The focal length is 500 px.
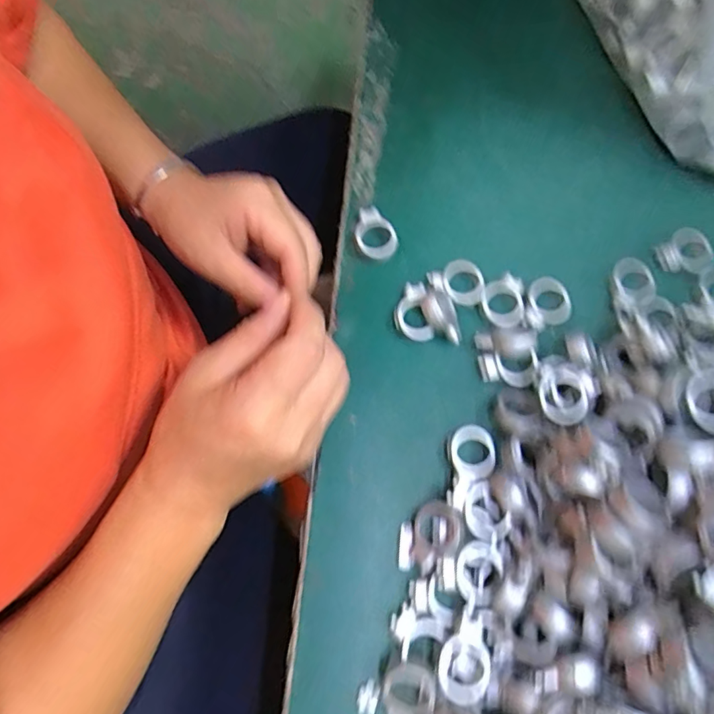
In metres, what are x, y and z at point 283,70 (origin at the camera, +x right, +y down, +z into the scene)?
(-0.214, -0.836, 1.446)

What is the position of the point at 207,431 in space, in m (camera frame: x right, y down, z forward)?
(-0.067, 0.033, 0.222)

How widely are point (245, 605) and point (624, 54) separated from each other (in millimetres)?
510

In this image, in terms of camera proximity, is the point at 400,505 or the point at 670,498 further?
the point at 400,505

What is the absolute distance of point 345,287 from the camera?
0.323m

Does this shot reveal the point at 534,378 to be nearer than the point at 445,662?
No

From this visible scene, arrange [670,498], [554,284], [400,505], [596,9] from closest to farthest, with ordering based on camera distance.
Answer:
[670,498]
[400,505]
[554,284]
[596,9]

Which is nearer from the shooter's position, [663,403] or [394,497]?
[663,403]

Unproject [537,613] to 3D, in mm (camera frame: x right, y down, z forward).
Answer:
(87, 124, 243)

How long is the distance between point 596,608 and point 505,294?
175mm

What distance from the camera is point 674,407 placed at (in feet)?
0.810

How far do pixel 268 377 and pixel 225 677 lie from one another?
11.35 inches

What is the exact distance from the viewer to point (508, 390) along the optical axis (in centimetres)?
29.5

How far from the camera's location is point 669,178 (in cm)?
34.0

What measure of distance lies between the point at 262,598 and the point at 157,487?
204mm

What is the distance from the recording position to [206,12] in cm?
152.7

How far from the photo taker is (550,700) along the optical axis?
0.737ft

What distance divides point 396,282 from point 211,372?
0.436 feet

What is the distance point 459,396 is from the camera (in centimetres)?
30.0

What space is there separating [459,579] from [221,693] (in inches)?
9.44

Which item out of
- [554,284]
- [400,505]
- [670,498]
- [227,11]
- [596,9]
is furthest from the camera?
[227,11]

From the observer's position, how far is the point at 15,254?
0.714ft

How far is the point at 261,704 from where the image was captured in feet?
1.201
